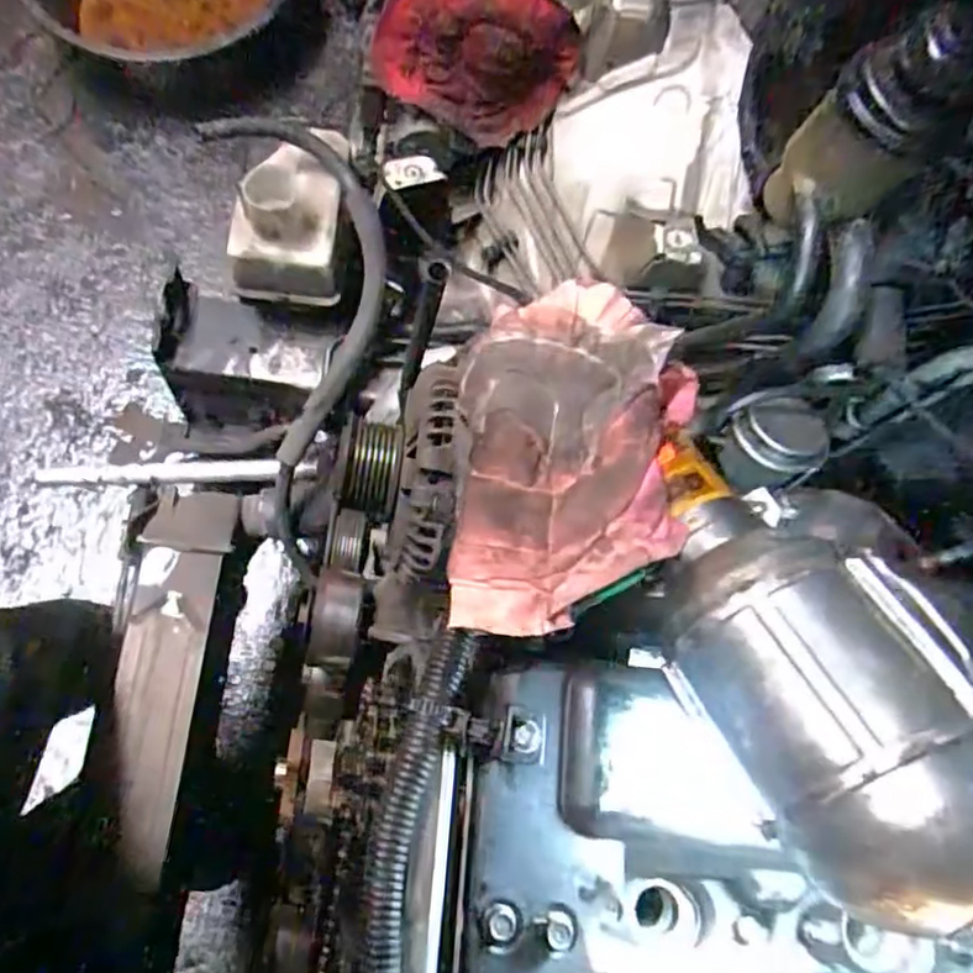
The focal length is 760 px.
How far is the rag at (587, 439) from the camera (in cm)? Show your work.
Edges: (567, 282), (567, 627)
Physical size ≈ 15.4 cm
Apparent size = 627 - 282 = 345 px
Depth = focal length · physical size / apparent size = 760 · 15.4 / 345 = 33.9 cm
